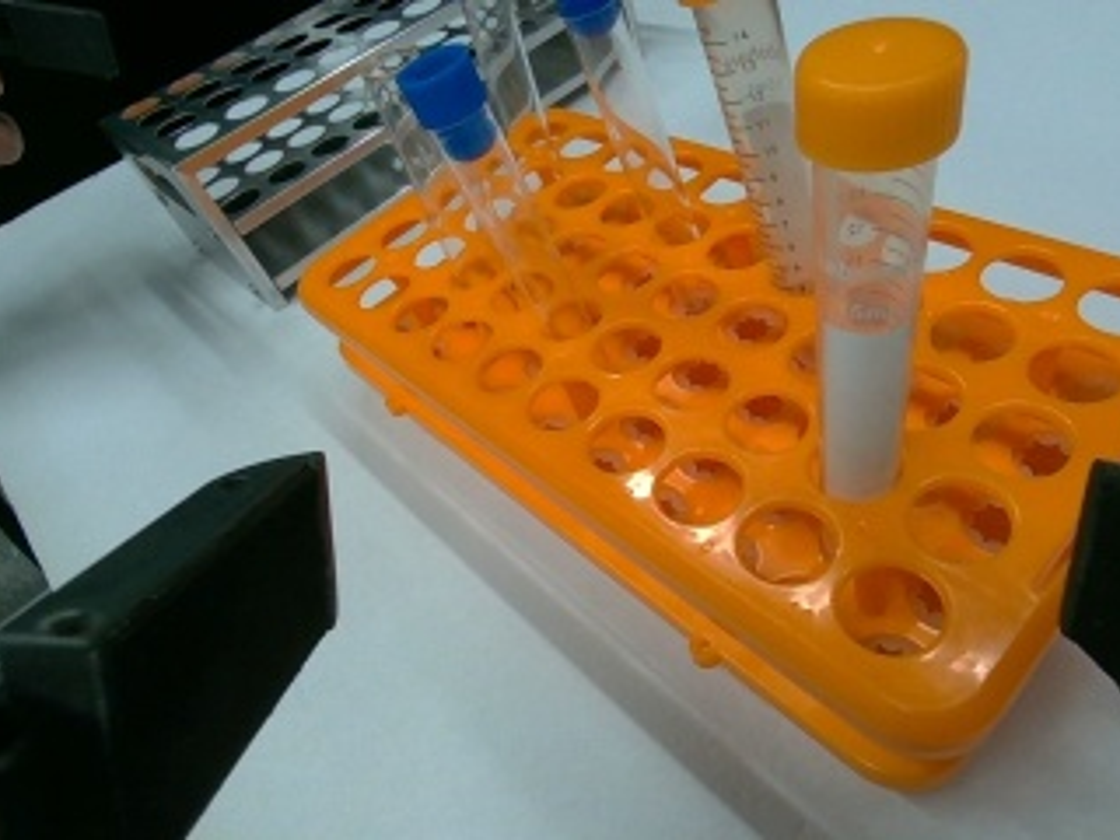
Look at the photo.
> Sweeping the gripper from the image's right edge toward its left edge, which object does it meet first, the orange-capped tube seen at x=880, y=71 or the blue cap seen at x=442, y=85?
the orange-capped tube
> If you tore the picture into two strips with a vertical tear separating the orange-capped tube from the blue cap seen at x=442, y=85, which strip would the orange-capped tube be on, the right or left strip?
right
